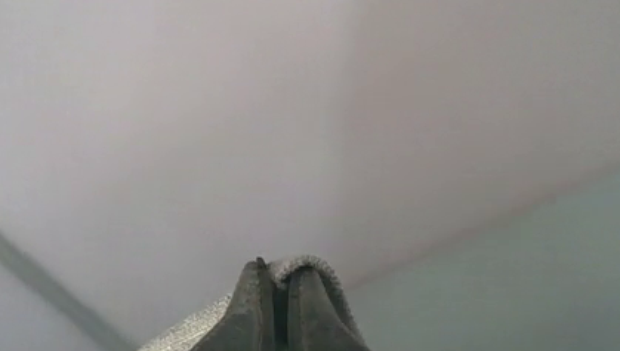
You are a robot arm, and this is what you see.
- Find the depth of pixel 422,243.
- The camera is 98.9 cm from pixel 422,243.
- Quick one: depth of pixel 67,150?
- I'd estimate 98.0 cm.
- Of pixel 568,231 and pixel 286,301, which lies nearer to the camera?
- It looks like pixel 286,301 is nearer.
- Could you work out the distance between pixel 539,71 and pixel 548,326?
- Close to 31.7 cm.
- Work out how far pixel 548,326 is from the camera's viewpoint.
- Maybe 73.4 cm.
